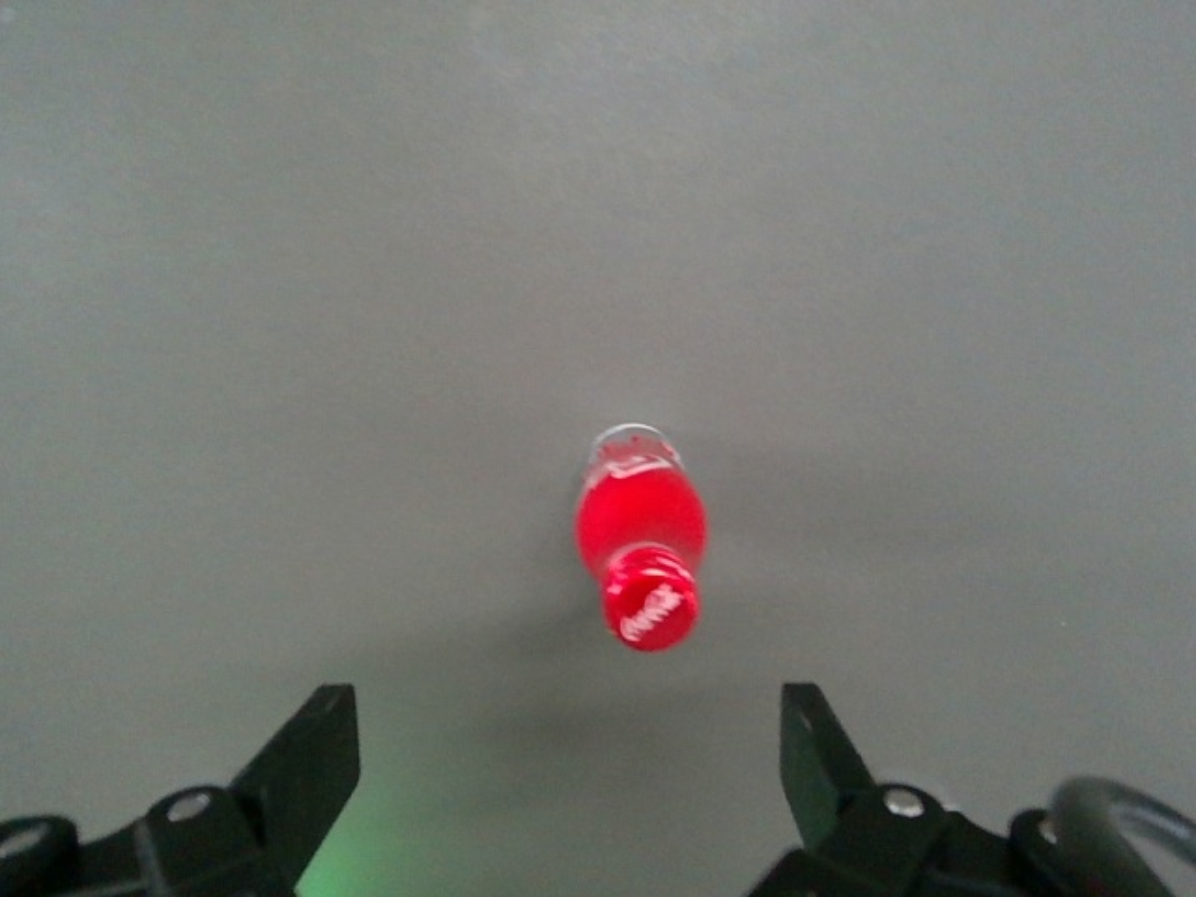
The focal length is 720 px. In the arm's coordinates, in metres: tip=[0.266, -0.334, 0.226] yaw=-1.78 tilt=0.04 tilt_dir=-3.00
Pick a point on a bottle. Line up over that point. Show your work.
Bottle: at (641, 518)
Spot straight below the gripper: (576, 550)
Offset right in the image ≈ 0.022 m
Offset up in the image ≈ 0.016 m
Image right, in the arm's axes = (cos(yaw), sin(yaw)) = (cos(-1.78), sin(-1.78)) = (-0.208, -0.978)
Image up, in the arm's axes = (-sin(yaw), cos(yaw)) = (0.978, -0.208)
Move = offset right × image right + offset up × image up = 0.022 × (-0.208, -0.978) + 0.016 × (0.978, -0.208) = (0.011, -0.025) m
Goal = tip + move = (0.266, -0.334) + (0.011, -0.025) = (0.277, -0.359) m
Distance to move = √(0.011² + (-0.025)²) = 0.027 m
Lined up to begin with (within 0.02 m)? 0.027 ≥ 0.02, so no
